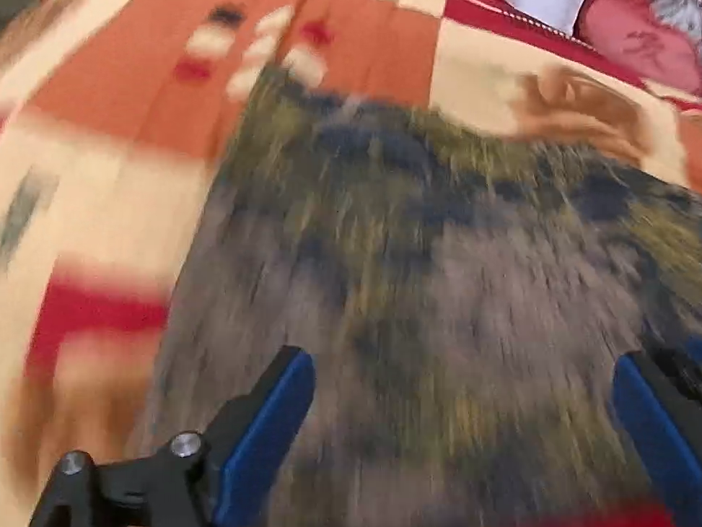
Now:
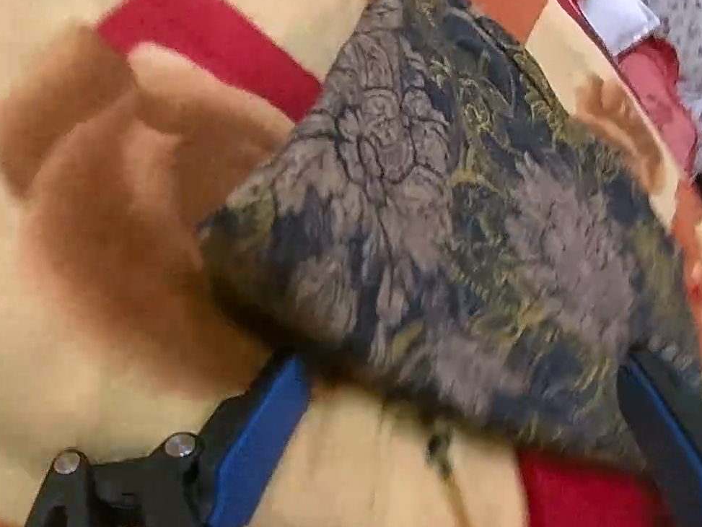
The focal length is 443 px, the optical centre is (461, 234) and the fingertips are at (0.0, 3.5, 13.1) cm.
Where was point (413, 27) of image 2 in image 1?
[253, 197]
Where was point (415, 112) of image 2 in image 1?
[274, 288]
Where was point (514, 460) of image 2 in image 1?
out of view
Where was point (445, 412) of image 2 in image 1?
out of view
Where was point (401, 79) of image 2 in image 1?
[248, 264]
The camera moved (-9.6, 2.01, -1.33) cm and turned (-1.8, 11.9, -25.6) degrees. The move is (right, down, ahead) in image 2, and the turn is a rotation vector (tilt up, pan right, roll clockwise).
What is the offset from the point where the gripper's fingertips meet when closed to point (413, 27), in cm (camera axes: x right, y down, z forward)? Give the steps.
In image 1: (253, 197)
Lens distortion: large, but it mostly cancels out here
With the camera's turn undone = (253, 197) rotated by (1.8, -11.9, 25.6) degrees = (175, 58)
Shift in x = 175 − 413 = -238 px
Pixels from centre = 175 − 461 = -286 px
Depth = (focal length × move right − pixels from centre × move ahead) / shift = (443 × (-9.6) − (-286) × (-1.33)) / (-238) = (-4252.8 − 380.38) / (-238) = -4633.18 / (-238) = 19.5 cm
Right of the camera ≈ -2.3 cm
Down from the camera ≈ -9.9 cm
From the fingertips = (right, down, depth) − fingertips = (-2.3, -9.9, 19.5) − (0.0, 3.5, 13.1) = (-2.3, -13.4, 6.4) cm
Between the fingers? no
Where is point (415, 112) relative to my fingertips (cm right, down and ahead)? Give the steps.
In image 1: (274, 288)
Lens distortion: small
With the camera's turn undone = (274, 288) rotated by (1.8, -11.9, 25.6) degrees = (154, 162)
Shift in x = 154 − 415 = -261 px
Pixels from centre = 154 − 461 = -307 px
Depth = (focal length × move right − pixels from centre × move ahead) / shift = (443 × (-9.6) − (-307) × (-1.33)) / (-261) = (-4252.8 − 408.31) / (-261) = -4661.11 / (-261) = 17.9 cm
Right of the camera ≈ -1.9 cm
Down from the camera ≈ -5.1 cm
From the fingertips = (right, down, depth) − fingertips = (-1.9, -5.1, 17.9) − (0.0, 3.5, 13.1) = (-1.9, -8.6, 4.8) cm
Between the fingers? no
